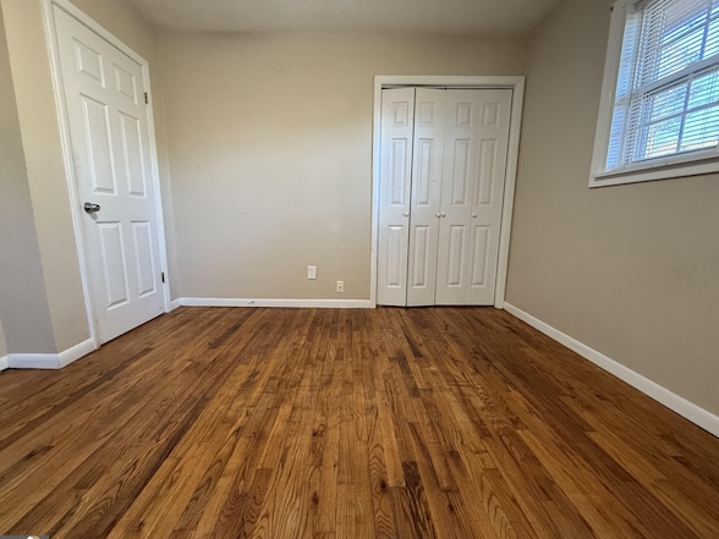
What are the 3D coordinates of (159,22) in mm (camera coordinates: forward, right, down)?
(2454, -1675, -2059)

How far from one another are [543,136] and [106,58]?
3.28 metres

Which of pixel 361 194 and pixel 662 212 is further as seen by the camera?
pixel 361 194

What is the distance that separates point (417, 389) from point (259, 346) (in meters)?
1.11

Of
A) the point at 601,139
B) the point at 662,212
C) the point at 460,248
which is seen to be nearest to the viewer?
the point at 662,212

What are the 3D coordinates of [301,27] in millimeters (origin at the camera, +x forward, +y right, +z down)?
(2496, -494, -2026)

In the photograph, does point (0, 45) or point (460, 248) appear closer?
point (0, 45)

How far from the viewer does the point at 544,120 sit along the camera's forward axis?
243cm

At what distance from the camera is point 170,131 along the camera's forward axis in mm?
2689

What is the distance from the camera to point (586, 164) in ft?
6.63

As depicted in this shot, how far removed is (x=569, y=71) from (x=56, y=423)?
3598 millimetres

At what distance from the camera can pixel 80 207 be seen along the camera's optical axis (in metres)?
1.83

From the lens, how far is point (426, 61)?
2.63m

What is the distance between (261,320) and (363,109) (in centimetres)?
210

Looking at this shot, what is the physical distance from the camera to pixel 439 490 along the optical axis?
97cm

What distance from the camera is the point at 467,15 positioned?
2.34 meters

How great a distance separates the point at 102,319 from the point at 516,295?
3.31m

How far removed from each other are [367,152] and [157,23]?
6.73 ft

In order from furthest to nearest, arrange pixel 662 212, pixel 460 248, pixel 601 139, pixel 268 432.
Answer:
pixel 460 248, pixel 601 139, pixel 662 212, pixel 268 432

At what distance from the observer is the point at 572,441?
121cm

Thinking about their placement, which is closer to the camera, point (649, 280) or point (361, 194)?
point (649, 280)

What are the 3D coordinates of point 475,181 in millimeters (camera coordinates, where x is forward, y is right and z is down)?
(2826, 1075, -822)

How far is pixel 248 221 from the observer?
2833 millimetres
